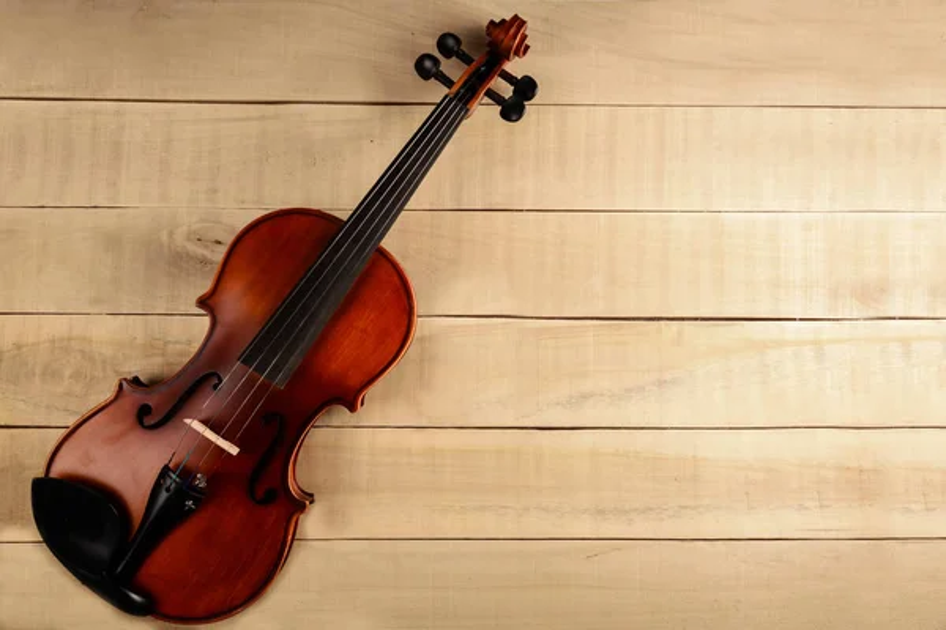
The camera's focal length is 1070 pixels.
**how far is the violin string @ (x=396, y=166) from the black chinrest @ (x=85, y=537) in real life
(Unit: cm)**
39.5 cm

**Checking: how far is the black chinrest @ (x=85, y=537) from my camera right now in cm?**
87.0 cm

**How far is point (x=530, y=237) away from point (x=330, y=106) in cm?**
21.9 cm

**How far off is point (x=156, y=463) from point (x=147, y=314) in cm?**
16.5 cm

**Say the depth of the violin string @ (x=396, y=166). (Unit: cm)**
88.4 cm

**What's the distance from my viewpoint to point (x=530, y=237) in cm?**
98.2 cm

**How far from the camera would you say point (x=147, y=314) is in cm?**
96.7 cm

